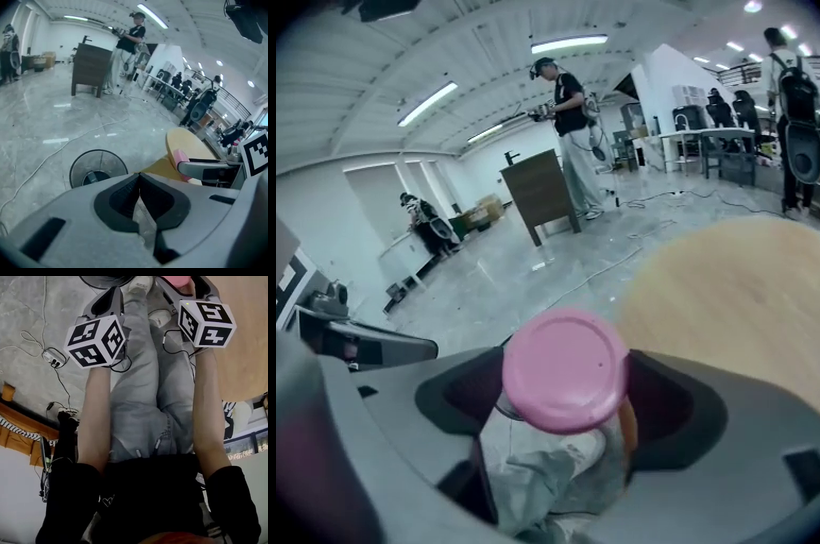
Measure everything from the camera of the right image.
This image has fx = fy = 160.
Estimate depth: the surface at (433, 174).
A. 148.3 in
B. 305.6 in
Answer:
A.
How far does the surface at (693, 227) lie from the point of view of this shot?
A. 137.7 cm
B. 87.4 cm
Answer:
B.
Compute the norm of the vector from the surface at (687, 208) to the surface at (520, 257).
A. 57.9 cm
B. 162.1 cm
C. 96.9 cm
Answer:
B.
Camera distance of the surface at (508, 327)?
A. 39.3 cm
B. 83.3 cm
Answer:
B.
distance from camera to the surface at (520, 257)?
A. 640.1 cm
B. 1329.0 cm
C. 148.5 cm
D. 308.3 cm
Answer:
C.
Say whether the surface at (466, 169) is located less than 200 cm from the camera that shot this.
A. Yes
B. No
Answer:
B.
